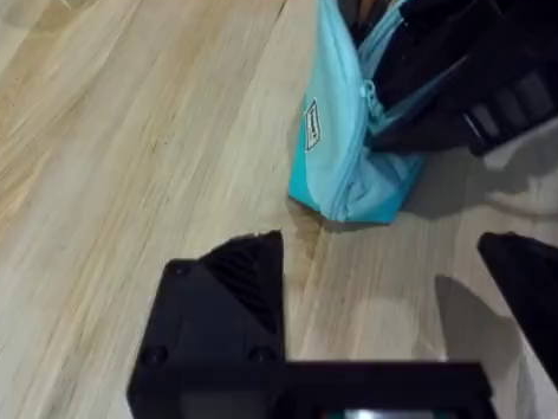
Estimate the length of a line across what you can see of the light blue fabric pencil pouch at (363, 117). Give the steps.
Real span ≈ 12.1 cm
Opposite edges: (348, 220), (378, 22)
Apparent span = √((378 - 348)² + (220 - 22)²) = 200 px
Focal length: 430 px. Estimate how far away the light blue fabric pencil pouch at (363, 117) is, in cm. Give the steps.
Depth = focal length · real span / apparent span = 430 · 12.1 / 200 = 26.0 cm
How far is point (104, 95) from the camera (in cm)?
37.0
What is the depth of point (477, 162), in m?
0.32
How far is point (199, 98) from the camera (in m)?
0.36
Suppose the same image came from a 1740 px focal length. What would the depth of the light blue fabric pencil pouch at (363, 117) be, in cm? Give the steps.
Depth = focal length · real span / apparent span = 1740 · 12.1 / 200 = 105.3 cm
